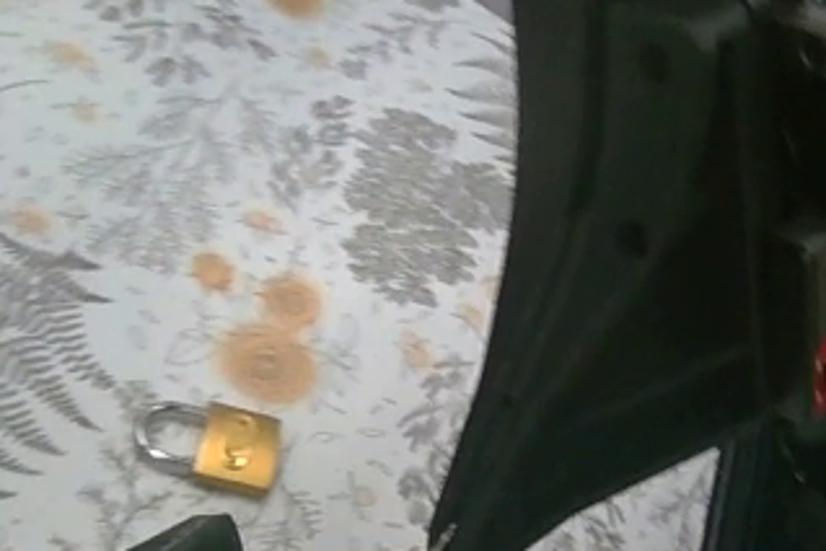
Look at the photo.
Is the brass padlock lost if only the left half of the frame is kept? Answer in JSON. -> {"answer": "no"}
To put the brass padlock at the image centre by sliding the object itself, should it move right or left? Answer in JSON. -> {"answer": "right"}
